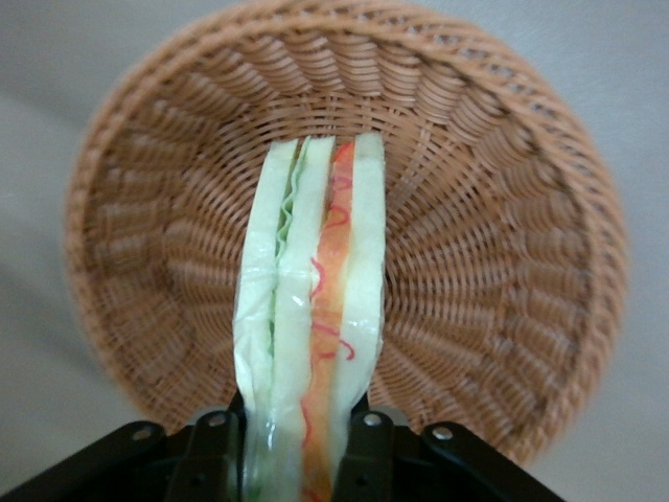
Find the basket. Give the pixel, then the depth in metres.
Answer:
(502, 240), 0.231 metres

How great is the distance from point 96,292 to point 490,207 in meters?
0.23

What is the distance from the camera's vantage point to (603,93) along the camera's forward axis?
20.8cm

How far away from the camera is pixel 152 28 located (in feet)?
0.75

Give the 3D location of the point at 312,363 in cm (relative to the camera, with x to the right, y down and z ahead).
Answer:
(-0.8, 3.4, 12.9)

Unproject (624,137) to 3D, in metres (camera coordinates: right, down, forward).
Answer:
(0.153, -0.063, 0.214)

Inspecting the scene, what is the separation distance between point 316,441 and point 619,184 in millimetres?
213

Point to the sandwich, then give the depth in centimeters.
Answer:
(313, 314), 13.3 centimeters

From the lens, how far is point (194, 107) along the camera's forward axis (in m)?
0.21

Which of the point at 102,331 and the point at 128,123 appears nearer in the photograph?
the point at 128,123

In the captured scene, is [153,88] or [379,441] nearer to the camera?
[379,441]

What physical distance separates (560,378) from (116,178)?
0.853 ft

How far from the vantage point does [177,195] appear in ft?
0.81

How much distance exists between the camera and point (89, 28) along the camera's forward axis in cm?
23.2

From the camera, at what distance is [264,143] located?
22.9 centimetres

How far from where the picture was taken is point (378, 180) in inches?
6.06

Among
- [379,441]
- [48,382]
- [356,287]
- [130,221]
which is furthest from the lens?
[48,382]

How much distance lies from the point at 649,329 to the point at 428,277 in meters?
0.14

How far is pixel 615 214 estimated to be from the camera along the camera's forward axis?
6.83 inches
